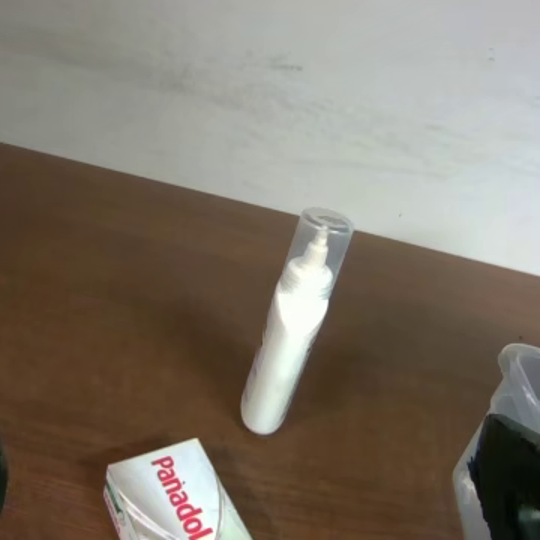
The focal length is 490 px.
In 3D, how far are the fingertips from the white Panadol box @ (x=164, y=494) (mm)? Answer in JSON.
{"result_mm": 157}
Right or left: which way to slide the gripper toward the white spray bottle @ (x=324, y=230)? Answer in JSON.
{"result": "right"}
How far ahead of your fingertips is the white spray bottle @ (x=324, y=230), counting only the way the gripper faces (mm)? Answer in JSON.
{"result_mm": 169}
